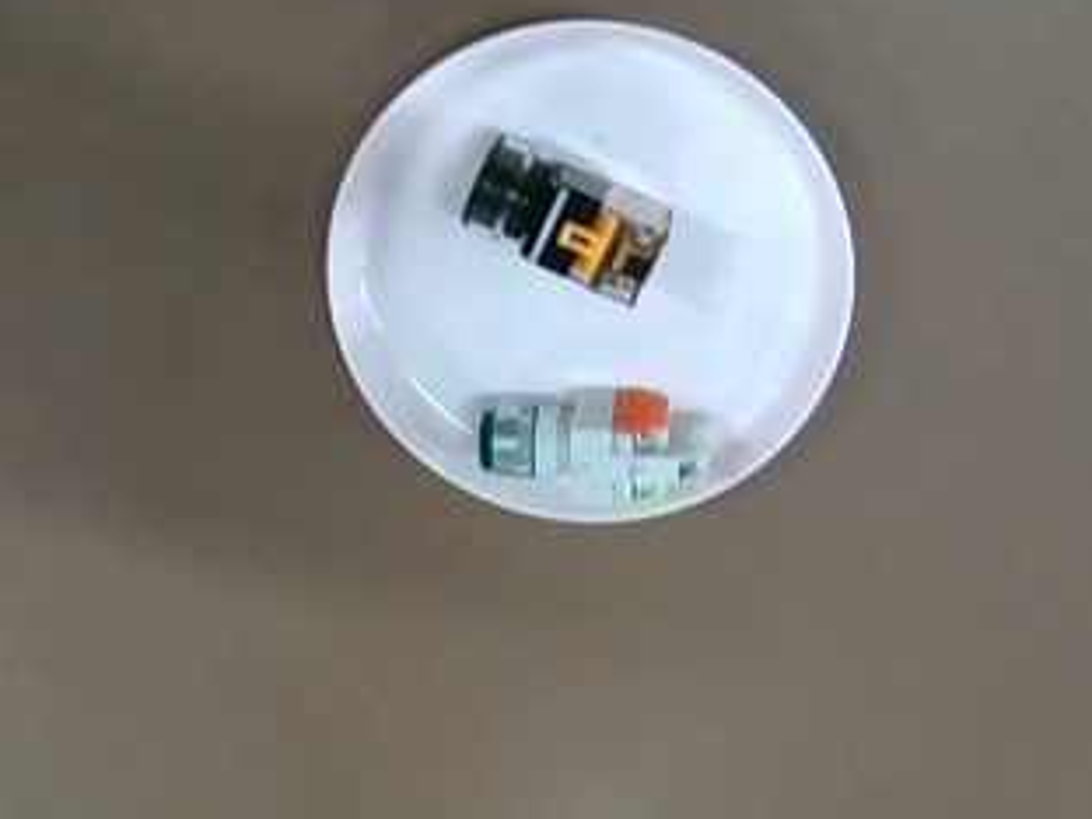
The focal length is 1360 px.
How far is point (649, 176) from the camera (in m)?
0.466
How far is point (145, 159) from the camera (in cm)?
49.2
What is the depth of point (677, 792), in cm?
57.8
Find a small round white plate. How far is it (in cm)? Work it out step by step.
Position in the image: (449, 320)
Opposite edges: (327, 271), (852, 271)
Size in pixels = 852 - 327 = 525 px
Actual size ≈ 18.3 cm
Distance = focal length * actual size / size in pixels = 1360 * 18.3 / 525 = 47.4 cm
